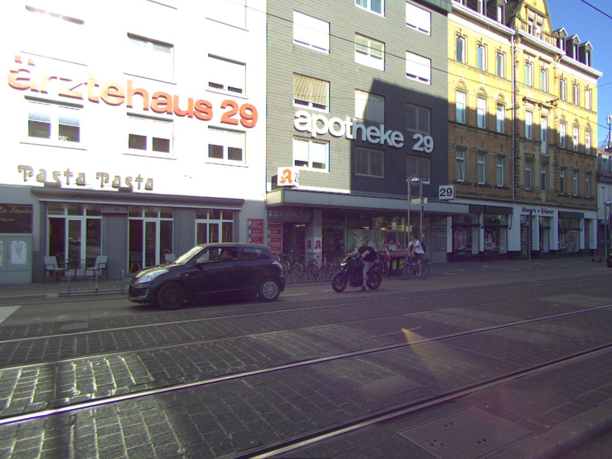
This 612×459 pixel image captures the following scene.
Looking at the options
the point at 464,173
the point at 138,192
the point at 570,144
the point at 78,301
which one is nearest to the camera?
the point at 78,301

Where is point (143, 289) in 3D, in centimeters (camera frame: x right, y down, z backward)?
(-351, 125, -802)

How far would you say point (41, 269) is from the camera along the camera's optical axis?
43.2ft

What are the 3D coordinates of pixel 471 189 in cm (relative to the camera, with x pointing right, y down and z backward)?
(1149, -267, -2651)

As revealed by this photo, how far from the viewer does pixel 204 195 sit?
53.0ft

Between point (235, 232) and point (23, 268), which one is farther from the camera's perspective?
point (235, 232)

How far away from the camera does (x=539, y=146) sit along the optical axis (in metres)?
31.3

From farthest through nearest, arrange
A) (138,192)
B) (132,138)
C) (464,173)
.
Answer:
1. (464,173)
2. (132,138)
3. (138,192)

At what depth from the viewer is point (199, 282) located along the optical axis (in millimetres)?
8551

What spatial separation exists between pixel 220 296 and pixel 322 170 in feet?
37.0

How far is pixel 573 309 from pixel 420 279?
6742 millimetres

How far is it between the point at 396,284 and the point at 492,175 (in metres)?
19.3

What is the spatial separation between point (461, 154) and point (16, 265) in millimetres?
25450

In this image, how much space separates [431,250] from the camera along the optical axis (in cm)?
2422

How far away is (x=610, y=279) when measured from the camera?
13288mm

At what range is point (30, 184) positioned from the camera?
12937 mm

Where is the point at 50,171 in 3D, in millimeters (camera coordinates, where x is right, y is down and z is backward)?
(-9190, -1999, -13286)

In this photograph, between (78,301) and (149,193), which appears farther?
(149,193)

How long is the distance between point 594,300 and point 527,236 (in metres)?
19.5

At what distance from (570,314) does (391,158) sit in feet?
53.0

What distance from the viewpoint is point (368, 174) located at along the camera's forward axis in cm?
2131

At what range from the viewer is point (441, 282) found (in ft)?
43.6

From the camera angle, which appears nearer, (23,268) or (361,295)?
(361,295)
